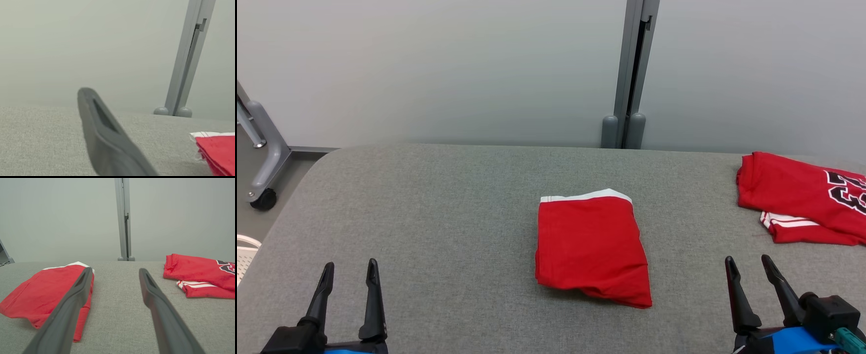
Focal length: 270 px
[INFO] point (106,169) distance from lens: 8.1 cm
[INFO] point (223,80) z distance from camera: 87.1 cm
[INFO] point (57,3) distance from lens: 70.6 cm
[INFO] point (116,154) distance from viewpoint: 8.0 cm
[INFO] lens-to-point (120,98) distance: 84.4 cm
